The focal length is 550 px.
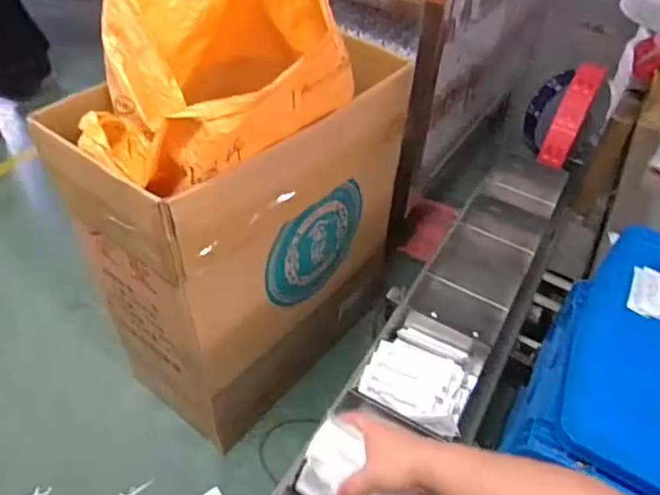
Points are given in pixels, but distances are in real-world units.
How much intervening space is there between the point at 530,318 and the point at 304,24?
646 millimetres

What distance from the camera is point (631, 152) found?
44.85 inches

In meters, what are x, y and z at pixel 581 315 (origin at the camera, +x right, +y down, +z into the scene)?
(0.400, 0.108, 0.850)

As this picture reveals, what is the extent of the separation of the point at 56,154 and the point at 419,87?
0.660 metres

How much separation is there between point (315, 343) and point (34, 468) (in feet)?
1.743

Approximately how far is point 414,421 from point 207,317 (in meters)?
0.299

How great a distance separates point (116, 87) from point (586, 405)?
0.861 m

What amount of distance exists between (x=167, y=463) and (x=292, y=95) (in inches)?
26.66

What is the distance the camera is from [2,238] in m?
1.469

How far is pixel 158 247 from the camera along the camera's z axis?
0.638 meters

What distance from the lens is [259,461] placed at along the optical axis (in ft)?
3.228

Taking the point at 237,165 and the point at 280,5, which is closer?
the point at 237,165

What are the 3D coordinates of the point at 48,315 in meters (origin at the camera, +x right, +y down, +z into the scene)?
(-0.604, 0.147, 1.211)

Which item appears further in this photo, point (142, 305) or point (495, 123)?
point (495, 123)

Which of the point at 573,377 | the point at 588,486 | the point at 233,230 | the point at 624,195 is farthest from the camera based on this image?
the point at 624,195

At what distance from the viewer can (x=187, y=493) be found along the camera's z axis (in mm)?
931

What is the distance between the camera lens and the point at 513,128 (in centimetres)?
201.1

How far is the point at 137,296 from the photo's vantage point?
30.74 inches

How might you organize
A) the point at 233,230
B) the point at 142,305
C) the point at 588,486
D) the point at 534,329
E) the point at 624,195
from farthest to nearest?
the point at 624,195
the point at 534,329
the point at 142,305
the point at 233,230
the point at 588,486

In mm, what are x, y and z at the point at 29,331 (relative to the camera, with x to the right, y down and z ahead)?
(-626, 176, 1175)

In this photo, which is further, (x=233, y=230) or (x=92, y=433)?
(x=92, y=433)

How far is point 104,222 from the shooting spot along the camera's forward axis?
0.704 m

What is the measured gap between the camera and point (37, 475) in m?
0.946
